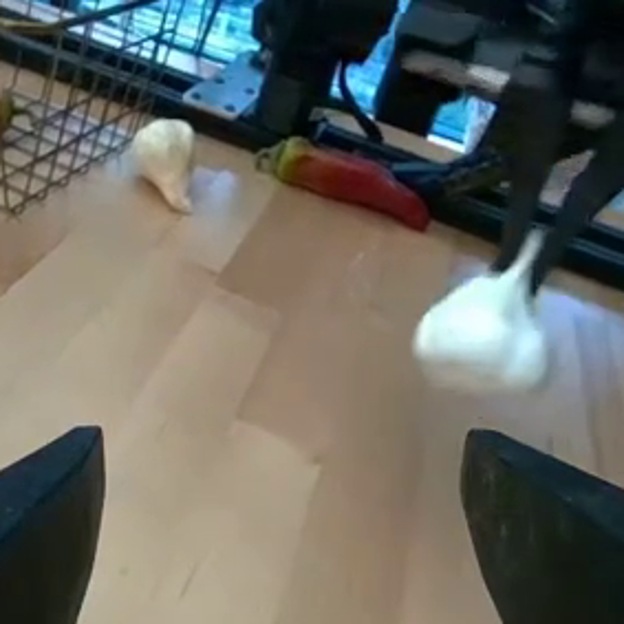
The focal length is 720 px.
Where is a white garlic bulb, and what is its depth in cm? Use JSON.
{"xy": [164, 144], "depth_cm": 50.0}
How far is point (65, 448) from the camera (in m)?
0.099
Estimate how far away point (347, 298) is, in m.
0.470
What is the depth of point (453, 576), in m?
0.315
